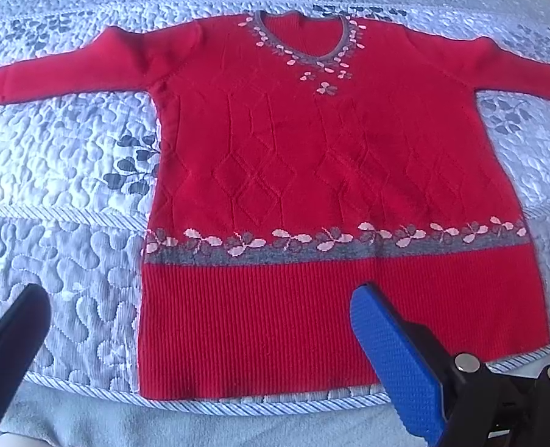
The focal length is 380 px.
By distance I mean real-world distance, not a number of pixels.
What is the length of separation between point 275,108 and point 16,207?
0.314 m

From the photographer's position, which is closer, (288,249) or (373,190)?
(288,249)

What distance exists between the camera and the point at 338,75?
0.487 m

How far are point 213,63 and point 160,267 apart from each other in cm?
31.7

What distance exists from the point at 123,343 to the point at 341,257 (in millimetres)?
196

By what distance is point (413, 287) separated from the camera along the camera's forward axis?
31.7 cm

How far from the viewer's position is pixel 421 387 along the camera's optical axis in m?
0.081

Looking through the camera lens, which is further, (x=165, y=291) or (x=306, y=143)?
(x=306, y=143)

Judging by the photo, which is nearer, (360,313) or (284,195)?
(360,313)

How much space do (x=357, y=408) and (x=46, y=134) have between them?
44.1 centimetres

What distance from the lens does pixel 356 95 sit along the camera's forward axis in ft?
1.514

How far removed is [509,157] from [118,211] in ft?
1.548

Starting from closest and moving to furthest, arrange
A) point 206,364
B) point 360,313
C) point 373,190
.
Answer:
1. point 360,313
2. point 206,364
3. point 373,190

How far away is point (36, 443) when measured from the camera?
240mm

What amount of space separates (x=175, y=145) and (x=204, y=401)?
257 mm

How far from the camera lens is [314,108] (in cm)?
43.8

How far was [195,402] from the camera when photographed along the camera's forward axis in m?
0.262

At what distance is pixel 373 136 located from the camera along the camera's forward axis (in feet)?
1.365

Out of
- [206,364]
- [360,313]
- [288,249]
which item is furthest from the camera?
[288,249]

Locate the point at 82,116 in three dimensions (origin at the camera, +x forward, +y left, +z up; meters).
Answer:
(0.404, 0.235, 0.130)

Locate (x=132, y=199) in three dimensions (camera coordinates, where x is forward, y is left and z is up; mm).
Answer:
(343, 137, 22)

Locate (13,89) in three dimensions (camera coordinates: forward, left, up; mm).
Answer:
(418, 373, 189)

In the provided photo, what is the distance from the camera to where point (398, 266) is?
32.6 centimetres
